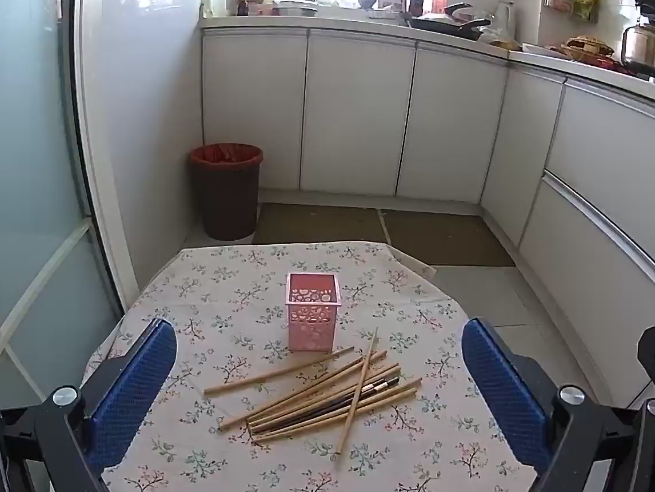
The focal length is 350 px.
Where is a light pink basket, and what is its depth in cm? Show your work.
Location: (316, 326)
Edge pixels: (313, 273), (313, 350)
Size in pixels = 350 - 273 = 77 px
Real size ≈ 12.0 cm
Distance = focal length × real size / size in pixels = 350 × 12.0 / 77 = 54.5 cm
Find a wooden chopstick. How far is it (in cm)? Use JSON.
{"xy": [291, 368], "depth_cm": 48.9}
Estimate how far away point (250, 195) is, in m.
1.223
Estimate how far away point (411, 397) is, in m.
0.454
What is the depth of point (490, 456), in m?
0.356
